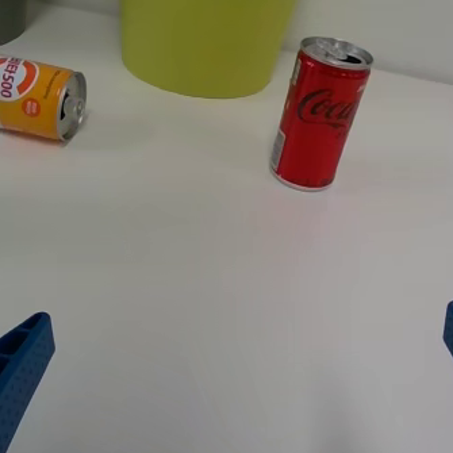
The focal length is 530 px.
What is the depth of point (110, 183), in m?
0.36
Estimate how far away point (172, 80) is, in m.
0.49
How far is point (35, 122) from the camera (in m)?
0.37
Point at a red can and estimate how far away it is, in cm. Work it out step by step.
Location: (319, 114)
Edges: (301, 189), (339, 39)
Apparent span = sqrt((339 - 301)^2 + (189 - 39)^2) = 155 px
Physical span ≈ 11.2 cm
Distance from the camera = focal length * physical span / apparent span = 530 * 11.2 / 155 = 38.3 cm
